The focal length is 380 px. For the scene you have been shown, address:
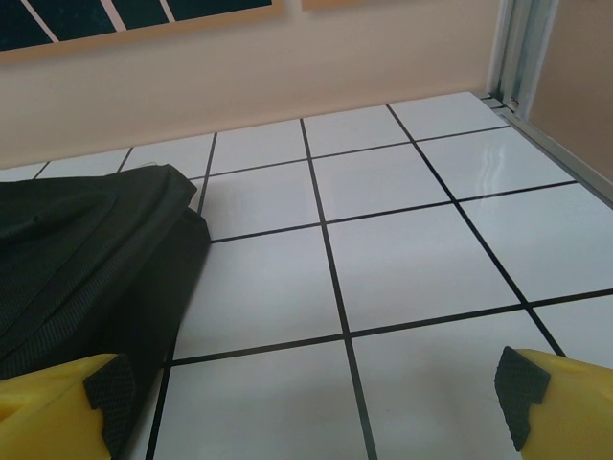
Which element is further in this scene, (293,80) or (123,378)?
(293,80)

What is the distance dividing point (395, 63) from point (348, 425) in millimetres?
404

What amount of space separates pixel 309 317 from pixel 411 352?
0.06m

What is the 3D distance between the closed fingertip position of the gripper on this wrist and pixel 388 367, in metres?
0.11

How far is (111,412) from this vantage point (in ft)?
0.28

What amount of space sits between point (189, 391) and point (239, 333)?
41 millimetres

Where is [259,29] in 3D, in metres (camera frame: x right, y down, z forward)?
(-0.051, -0.223, 0.409)

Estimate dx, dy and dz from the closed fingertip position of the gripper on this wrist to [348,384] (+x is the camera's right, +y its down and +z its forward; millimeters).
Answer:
(19, 40, 94)

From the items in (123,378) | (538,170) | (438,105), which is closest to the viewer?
(123,378)

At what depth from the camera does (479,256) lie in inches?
9.40

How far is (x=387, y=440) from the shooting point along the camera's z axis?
16.5 cm

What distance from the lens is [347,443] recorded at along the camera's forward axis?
16.6 centimetres

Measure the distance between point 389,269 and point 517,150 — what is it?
0.18m

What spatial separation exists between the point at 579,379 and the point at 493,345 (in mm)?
131

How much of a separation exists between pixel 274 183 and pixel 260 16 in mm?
201

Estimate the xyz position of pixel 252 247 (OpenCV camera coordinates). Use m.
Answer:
(-0.039, 0.010, 0.275)

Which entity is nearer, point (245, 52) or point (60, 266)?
point (60, 266)

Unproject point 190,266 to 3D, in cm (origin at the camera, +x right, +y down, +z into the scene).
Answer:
(-7.8, 2.2, 25.4)

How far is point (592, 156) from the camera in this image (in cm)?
34.6

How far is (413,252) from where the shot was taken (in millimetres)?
250

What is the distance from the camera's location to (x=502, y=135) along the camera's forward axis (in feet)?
1.14

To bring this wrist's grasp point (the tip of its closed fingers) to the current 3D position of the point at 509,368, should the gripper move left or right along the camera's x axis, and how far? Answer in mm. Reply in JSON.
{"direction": "right", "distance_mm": 45}

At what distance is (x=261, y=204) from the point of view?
1.033ft

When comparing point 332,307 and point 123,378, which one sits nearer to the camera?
point 123,378

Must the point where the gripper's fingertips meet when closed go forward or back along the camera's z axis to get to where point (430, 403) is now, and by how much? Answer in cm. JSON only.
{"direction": "forward", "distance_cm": 8.1}

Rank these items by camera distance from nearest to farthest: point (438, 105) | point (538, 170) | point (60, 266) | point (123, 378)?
point (123, 378) → point (60, 266) → point (538, 170) → point (438, 105)

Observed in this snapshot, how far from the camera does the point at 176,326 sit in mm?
228
